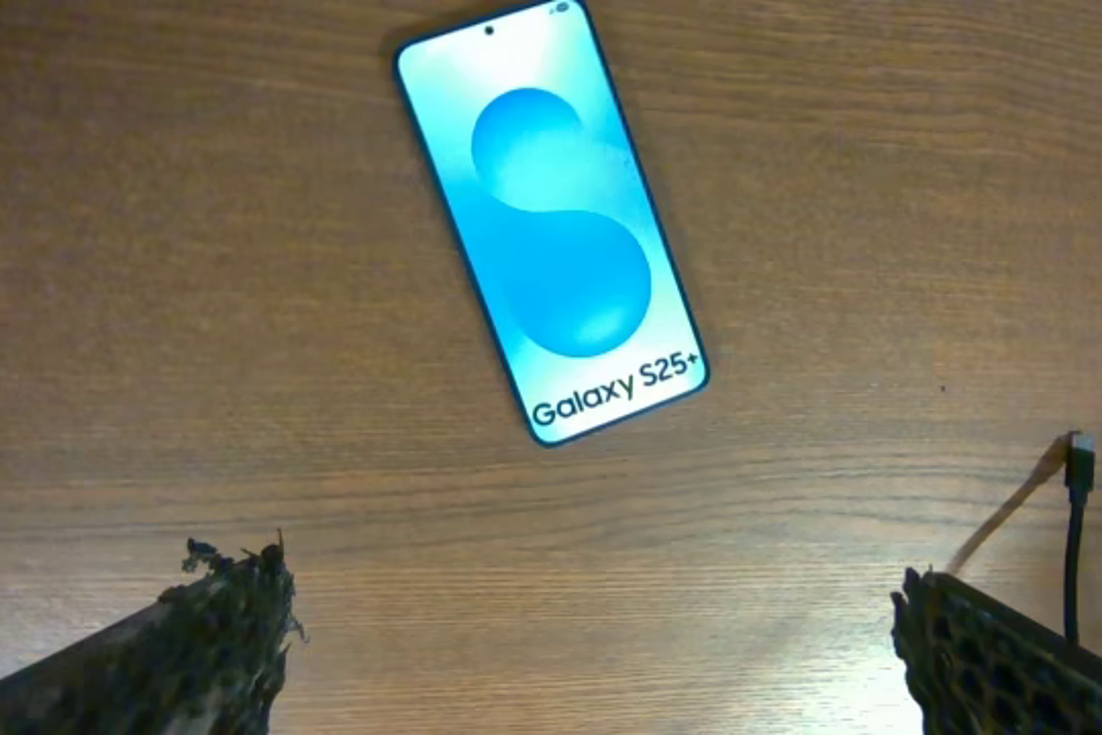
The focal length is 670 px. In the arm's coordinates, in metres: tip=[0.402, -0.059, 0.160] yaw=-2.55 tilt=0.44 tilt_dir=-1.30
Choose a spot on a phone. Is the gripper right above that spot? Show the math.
Phone: pixel (505, 78)
Spot straight below the gripper: (543, 440)
Offset right in the image ≈ -0.014 m
Offset up in the image ≈ 0.136 m
Image right, in the arm's axes = (cos(yaw), sin(yaw)) = (cos(-2.55), sin(-2.55)) = (-0.830, -0.558)
Image up, in the arm's axes = (-sin(yaw), cos(yaw)) = (0.558, -0.830)
Move = offset right × image right + offset up × image up = -0.014 × (-0.830, -0.558) + 0.136 × (0.558, -0.830) = (0.088, -0.105) m
Target = tip + move = (0.402, -0.059) + (0.088, -0.105) = (0.490, -0.164) m
Distance to move = √(0.088² + (-0.105)²) = 0.137 m
Lined up (within 0.02 m)? 0.137 ≥ 0.02, so no
